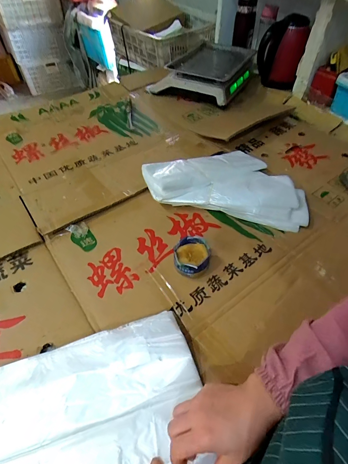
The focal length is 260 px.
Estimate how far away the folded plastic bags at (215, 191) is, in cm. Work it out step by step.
Edges: (141, 167), (307, 205)
Real span ≈ 43.1 cm
Apparent span = √((307 − 141)² + (205 − 167)²) = 170 px
Distance = focal length × real span ÷ apparent span = 260 × 43.1 ÷ 170 = 65.9 cm
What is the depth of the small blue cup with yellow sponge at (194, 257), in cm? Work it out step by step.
Edges: (192, 236), (192, 277)
Real span ≈ 8.0 cm
Apparent span = 277 − 236 = 41 px
Distance = focal length × real span ÷ apparent span = 260 × 8.0 ÷ 41 = 50.7 cm
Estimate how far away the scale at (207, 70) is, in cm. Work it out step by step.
Edges: (146, 90), (255, 52)
Real span ≈ 44.8 cm
Apparent span = √((255 − 146)² + (90 − 52)²) = 115 px
Distance = focal length × real span ÷ apparent span = 260 × 44.8 ÷ 115 = 101.3 cm
